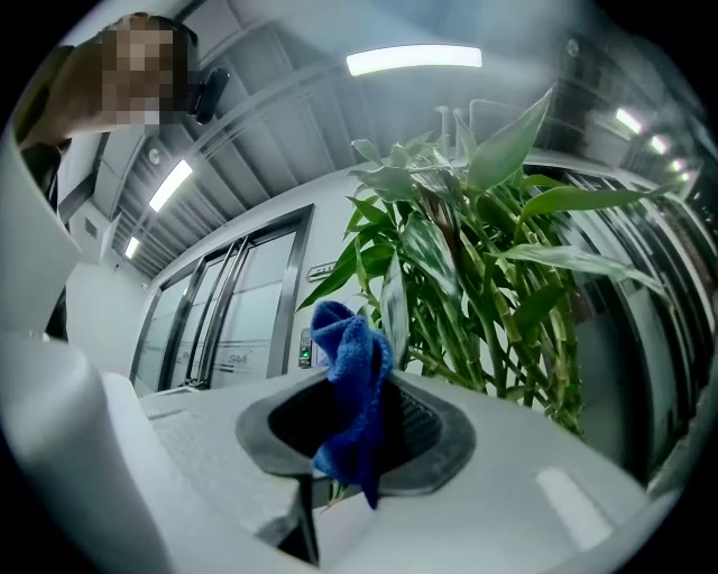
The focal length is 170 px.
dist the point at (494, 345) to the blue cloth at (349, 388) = 0.2 metres
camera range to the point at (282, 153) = 1.6 metres
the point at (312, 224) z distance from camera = 1.3 metres
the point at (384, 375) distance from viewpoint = 0.1 metres
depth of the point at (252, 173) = 1.7 metres
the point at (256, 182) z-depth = 1.8 metres
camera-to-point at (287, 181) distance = 1.9 metres
